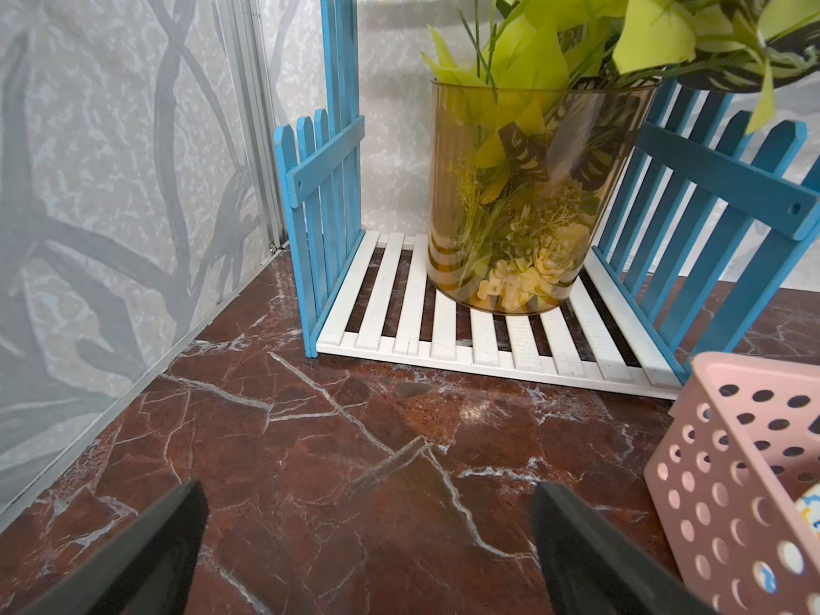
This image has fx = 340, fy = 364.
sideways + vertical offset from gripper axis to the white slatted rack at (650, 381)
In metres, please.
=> 0.205 m right, 0.070 m down
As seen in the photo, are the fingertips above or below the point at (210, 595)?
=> above
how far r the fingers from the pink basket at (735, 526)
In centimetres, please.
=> 15.5 cm
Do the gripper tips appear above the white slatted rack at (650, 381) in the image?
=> no
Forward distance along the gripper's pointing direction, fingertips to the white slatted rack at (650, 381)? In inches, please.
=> 5.4 in
